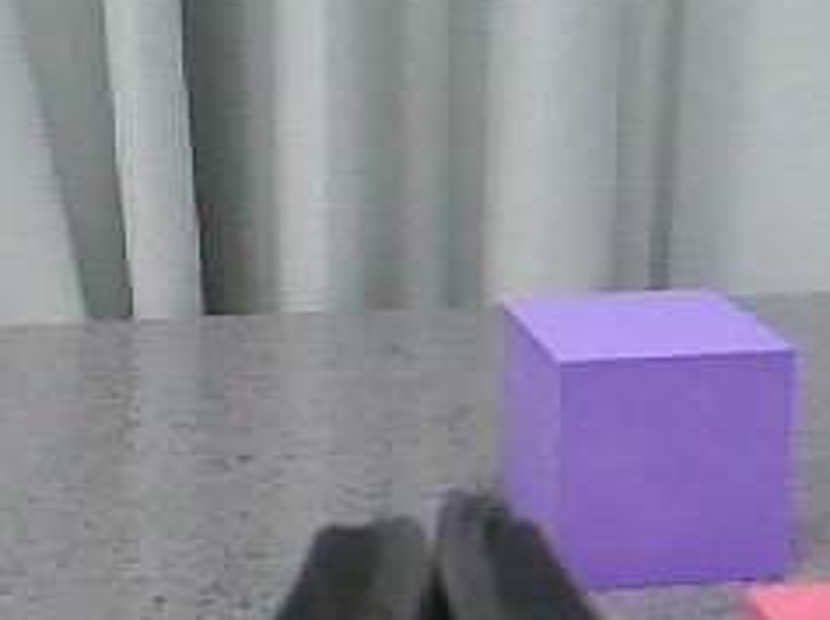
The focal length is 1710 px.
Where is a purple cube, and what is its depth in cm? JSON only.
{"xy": [649, 401], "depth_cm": 41.6}
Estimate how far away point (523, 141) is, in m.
0.689
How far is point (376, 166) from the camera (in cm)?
70.4
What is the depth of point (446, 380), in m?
0.595
